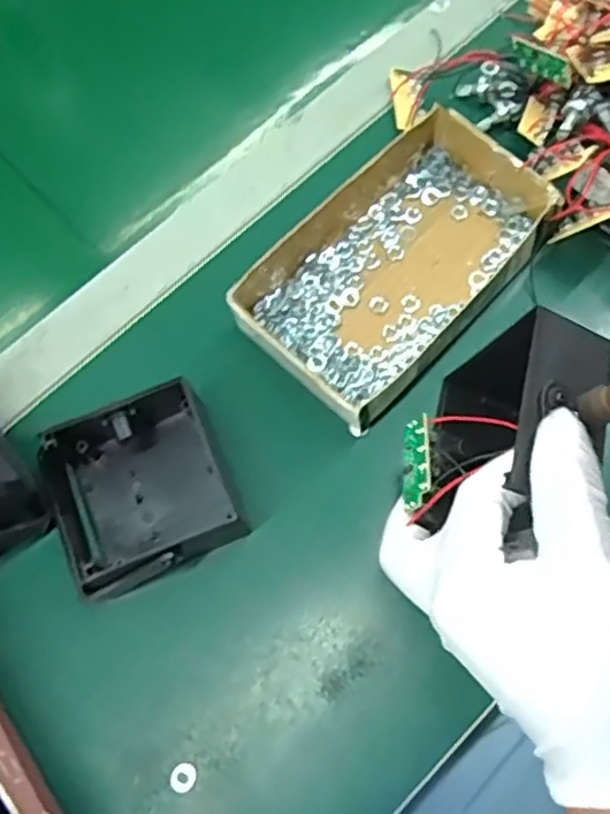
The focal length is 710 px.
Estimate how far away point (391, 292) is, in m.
0.399
